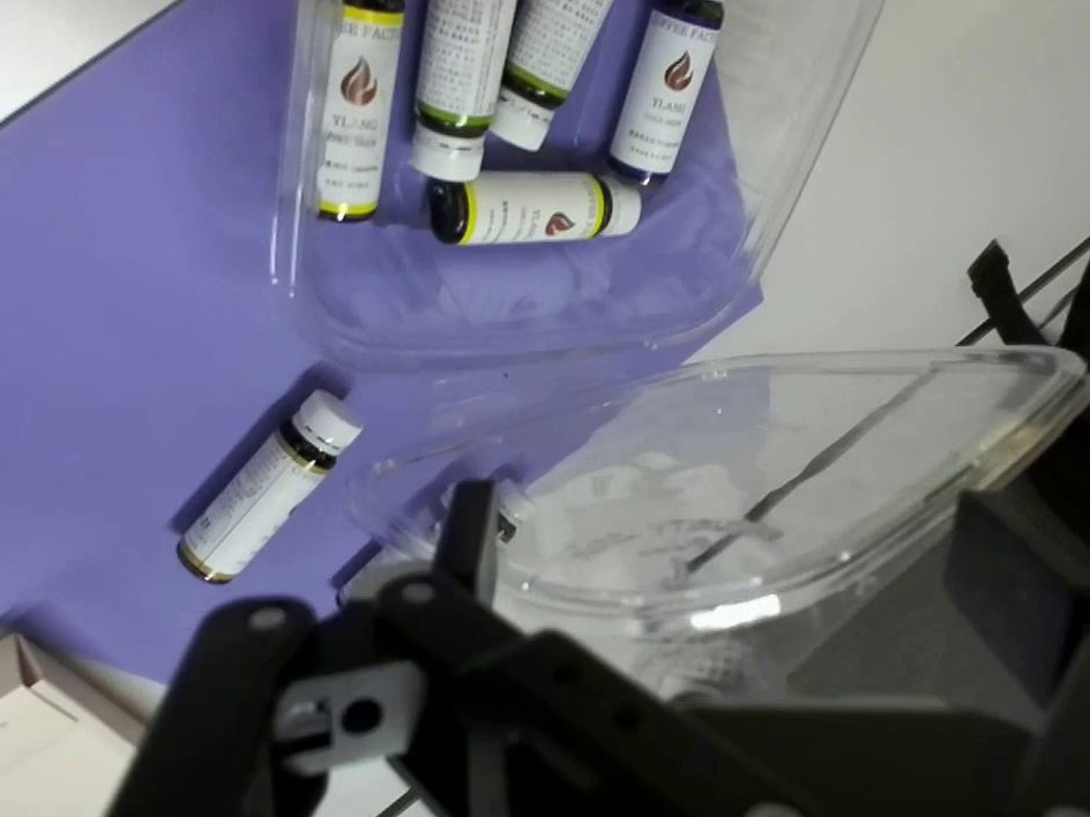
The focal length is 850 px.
Would you mind estimating how wide the loose bottle is?
(1) 2.4 centimeters
(2) 4.9 centimeters
(3) 1.1 centimeters
(1)
What length does the loose bottle have?
(1) 11.6 centimeters
(2) 16.6 centimeters
(3) 23.8 centimeters
(4) 8.1 centimeters
(4)
What depth does the camera see the purple sheet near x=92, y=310 at?
(1) 24.9 centimeters
(2) 38.7 centimeters
(1)
Looking at this photo, what's the depth of the loose bottle?
(1) 10.9 centimeters
(2) 18.1 centimeters
(3) 30.2 centimeters
(4) 6.5 centimeters
(3)
